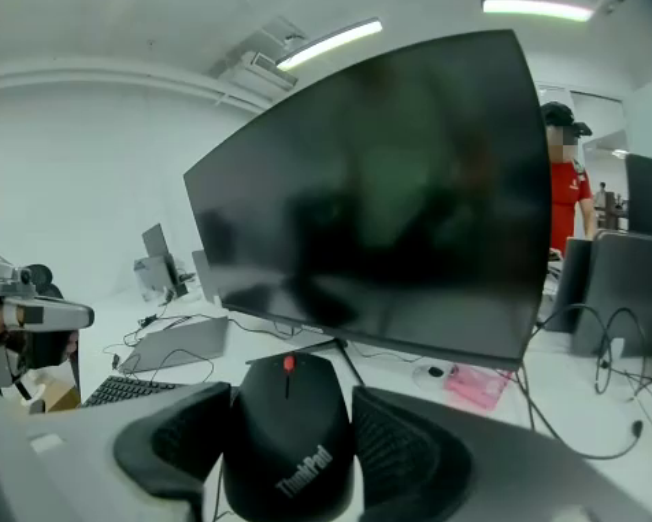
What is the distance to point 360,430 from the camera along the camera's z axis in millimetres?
74

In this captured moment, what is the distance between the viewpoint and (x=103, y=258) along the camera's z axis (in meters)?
1.224

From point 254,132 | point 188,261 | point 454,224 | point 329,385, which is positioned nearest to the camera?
point 329,385

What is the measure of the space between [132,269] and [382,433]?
2329 millimetres

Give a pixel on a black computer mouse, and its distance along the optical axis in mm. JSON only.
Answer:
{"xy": [286, 445], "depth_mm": 59}

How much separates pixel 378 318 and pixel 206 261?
71.2cm

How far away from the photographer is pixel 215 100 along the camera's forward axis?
7.074 ft

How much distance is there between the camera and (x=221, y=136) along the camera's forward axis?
8.194 ft

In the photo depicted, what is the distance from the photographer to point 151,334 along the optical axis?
548 mm

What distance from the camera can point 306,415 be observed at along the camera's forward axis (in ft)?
0.231

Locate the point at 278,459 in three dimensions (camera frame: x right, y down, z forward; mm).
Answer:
(-15, 74, 56)

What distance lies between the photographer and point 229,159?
32.5 centimetres

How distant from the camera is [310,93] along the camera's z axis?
0.224 meters

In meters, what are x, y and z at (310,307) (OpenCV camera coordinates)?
(-0.025, 0.078, 0.338)

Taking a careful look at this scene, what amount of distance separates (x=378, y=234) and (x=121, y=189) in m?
2.401

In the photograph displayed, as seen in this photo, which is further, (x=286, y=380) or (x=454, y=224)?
(x=454, y=224)

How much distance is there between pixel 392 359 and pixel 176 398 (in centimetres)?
42.4

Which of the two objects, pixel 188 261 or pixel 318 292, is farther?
pixel 188 261
